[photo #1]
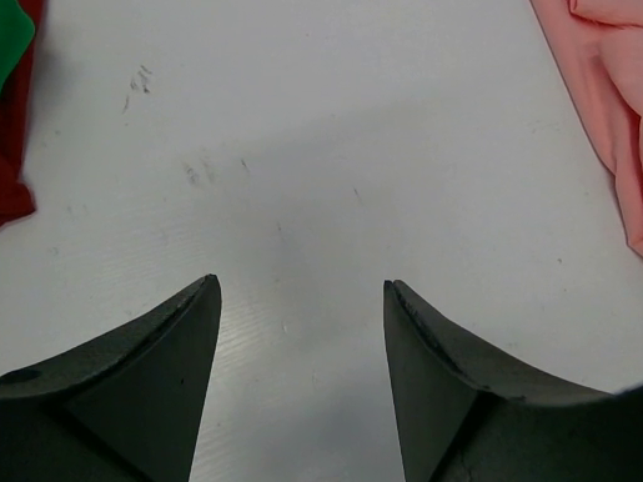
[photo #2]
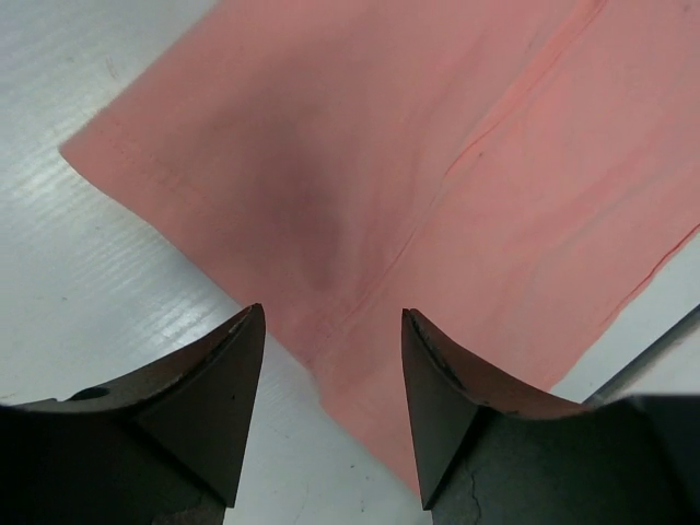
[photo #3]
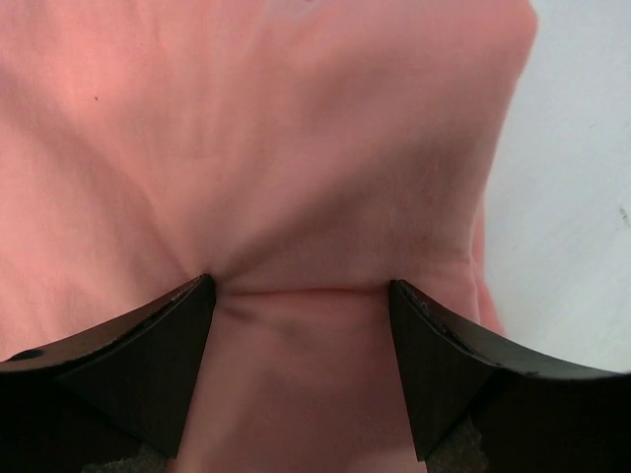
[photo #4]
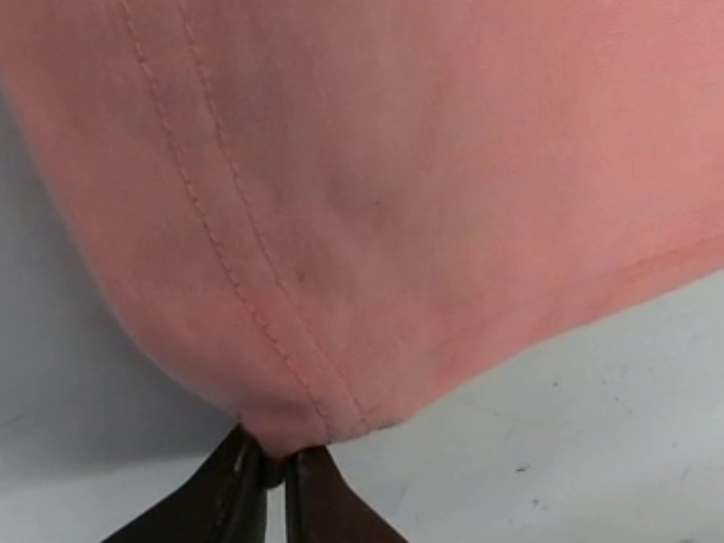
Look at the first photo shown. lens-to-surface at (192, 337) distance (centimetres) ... 11.9
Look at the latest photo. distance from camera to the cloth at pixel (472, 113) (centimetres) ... 12.2
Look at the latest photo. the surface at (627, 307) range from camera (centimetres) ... 16.0
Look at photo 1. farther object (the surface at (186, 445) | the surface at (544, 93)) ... surface at (544, 93)
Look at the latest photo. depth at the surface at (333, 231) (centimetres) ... 12.5
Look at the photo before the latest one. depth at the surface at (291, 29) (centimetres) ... 14.5
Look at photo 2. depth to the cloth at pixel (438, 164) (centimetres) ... 22.5
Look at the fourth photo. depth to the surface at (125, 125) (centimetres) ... 10.5
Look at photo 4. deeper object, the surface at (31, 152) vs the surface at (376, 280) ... surface at (376, 280)
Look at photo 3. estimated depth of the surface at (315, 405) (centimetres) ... 15.4
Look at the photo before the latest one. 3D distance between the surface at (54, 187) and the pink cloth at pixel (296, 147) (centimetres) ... 9.3
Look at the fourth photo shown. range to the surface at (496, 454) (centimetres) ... 17.7
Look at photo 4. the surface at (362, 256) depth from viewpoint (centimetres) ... 12.9
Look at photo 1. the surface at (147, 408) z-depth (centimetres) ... 9.0
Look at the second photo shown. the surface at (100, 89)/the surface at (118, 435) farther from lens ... surface at (100, 89)
